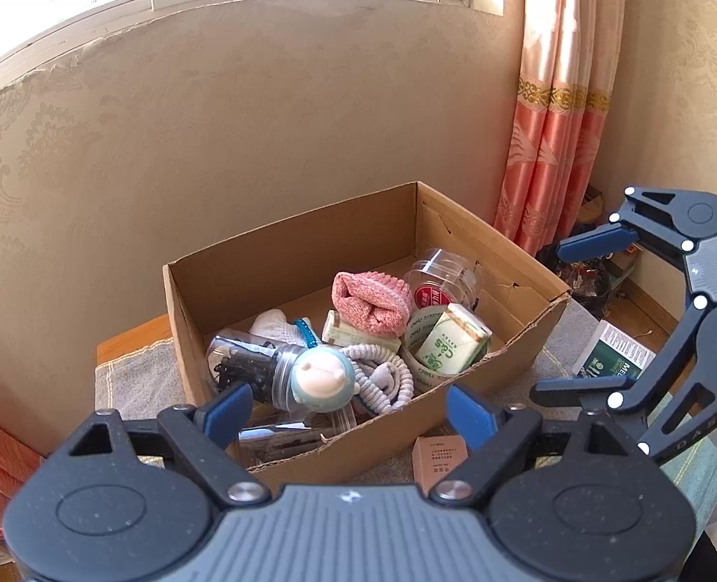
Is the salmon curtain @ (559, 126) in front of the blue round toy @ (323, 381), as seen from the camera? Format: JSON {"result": false}
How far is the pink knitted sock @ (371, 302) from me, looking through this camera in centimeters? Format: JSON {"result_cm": 28.0}
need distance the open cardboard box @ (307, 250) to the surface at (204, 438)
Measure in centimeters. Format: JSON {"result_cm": 30.4}
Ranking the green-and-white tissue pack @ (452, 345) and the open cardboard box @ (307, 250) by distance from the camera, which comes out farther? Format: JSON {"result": "open cardboard box"}
